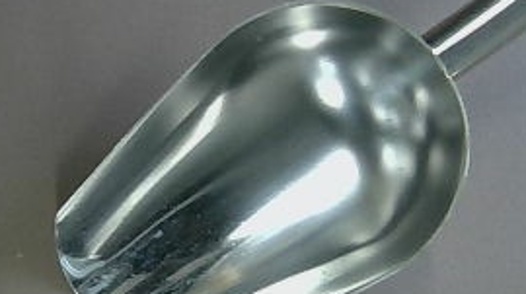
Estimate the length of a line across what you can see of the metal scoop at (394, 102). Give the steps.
Physical size ~ 7.7 cm
Edge pixels: (307, 4), (462, 179)
Size in pixels = sqrt((462 - 307)**2 + (179 - 4)**2) = 234 px
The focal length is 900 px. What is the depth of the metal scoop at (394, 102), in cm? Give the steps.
Depth = focal length * physical size / size in pixels = 900 * 7.7 / 234 = 29.6 cm
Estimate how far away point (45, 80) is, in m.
0.334
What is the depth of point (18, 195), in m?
0.334
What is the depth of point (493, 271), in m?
0.338
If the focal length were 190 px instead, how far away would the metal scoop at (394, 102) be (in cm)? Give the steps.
Depth = focal length * physical size / size in pixels = 190 * 7.7 / 234 = 6.3 cm
